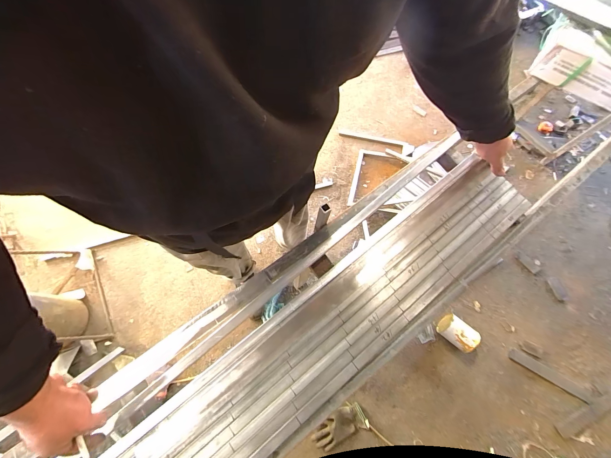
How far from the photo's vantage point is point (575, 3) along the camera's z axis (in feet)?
2.663

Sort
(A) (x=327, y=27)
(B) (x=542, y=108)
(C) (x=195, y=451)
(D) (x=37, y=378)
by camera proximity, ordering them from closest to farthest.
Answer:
(A) (x=327, y=27), (D) (x=37, y=378), (C) (x=195, y=451), (B) (x=542, y=108)

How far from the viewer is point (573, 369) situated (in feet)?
3.765

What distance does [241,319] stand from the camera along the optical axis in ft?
1.821

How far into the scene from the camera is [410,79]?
1497 millimetres

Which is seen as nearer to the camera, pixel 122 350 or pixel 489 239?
pixel 489 239

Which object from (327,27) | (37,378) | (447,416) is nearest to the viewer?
(327,27)

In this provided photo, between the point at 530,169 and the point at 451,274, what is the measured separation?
1.116 meters

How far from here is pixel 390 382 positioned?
1.128 m

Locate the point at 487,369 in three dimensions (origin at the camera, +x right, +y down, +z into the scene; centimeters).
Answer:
(77.3, 59.7, 115.0)

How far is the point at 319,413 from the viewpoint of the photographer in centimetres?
51.1

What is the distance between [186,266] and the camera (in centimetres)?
127.0

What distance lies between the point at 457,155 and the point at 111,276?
144.1 cm

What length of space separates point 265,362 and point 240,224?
0.299 metres

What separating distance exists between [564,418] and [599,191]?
3.361ft

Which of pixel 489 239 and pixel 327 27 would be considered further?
pixel 489 239

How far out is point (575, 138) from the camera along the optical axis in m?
1.215

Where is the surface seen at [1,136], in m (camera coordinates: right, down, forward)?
(-0.163, -0.050, 0.145)

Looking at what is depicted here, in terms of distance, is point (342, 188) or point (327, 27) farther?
point (342, 188)

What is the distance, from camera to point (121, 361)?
3.709 ft

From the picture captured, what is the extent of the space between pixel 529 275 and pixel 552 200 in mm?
727

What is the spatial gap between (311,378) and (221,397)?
167 millimetres

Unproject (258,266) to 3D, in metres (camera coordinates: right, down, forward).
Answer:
(-0.222, 0.180, 1.284)
